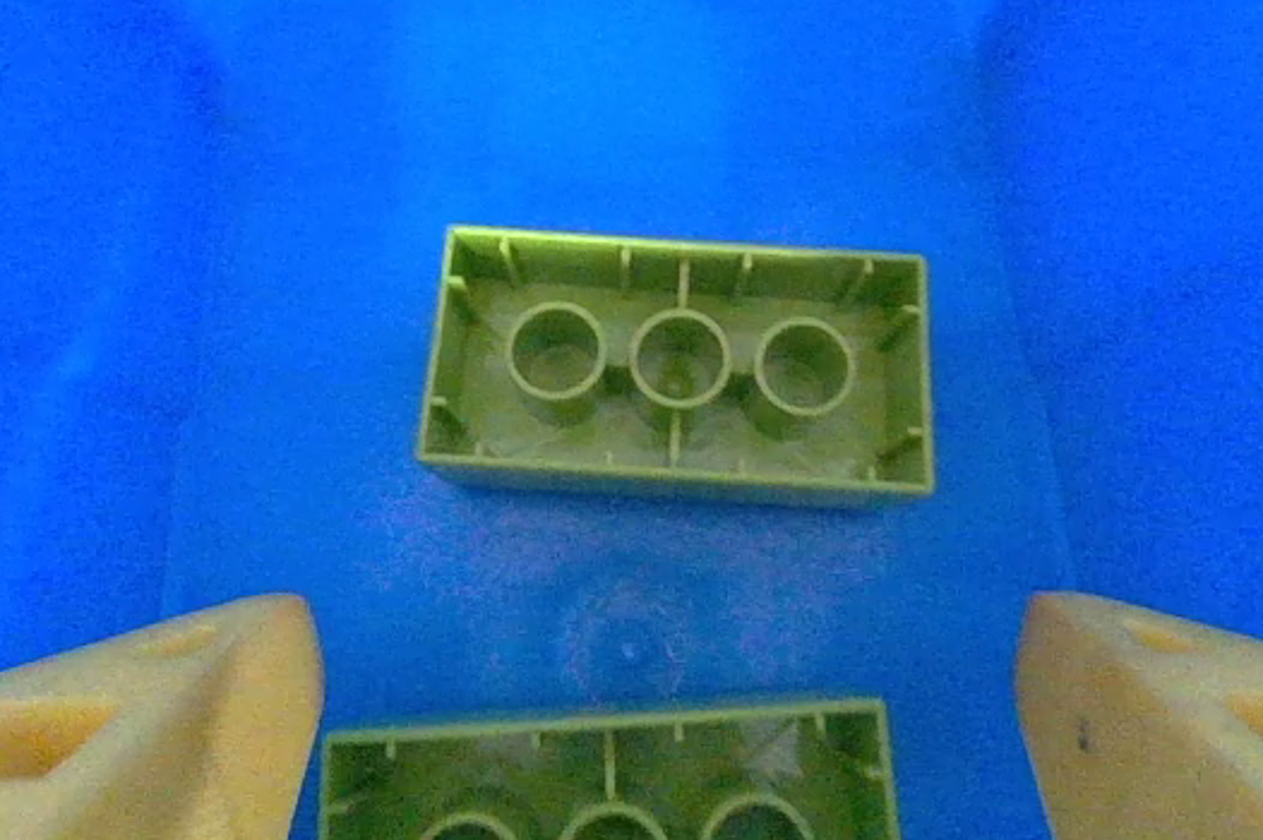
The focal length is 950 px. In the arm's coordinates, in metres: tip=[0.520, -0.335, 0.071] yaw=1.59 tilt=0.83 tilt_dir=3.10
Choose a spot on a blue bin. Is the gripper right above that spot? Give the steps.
Blue bin: at (1052, 6)
Where the gripper would land: (645, 652)
Error right in the image ≈ 0.057 m
Error up in the image ≈ 0.086 m
Image right, in the arm's axes = (cos(yaw), sin(yaw)) = (cos(1.59), sin(1.59)) = (-0.019, 1.000)
Image up, in the arm's axes = (-sin(yaw), cos(yaw)) = (-1.000, -0.019)
Move = error right · image right + error up · image up = 0.057 · (-0.019, 1.000) + 0.086 · (-1.000, -0.019) = (-0.087, 0.055) m
Target = tip + move = (0.520, -0.335) + (-0.087, 0.055) = (0.433, -0.280) m
Length of the move = √((-0.087)² + 0.055²) = 0.103 m
Lined up (within 0.02 m)? 0.103 ≥ 0.02, so no
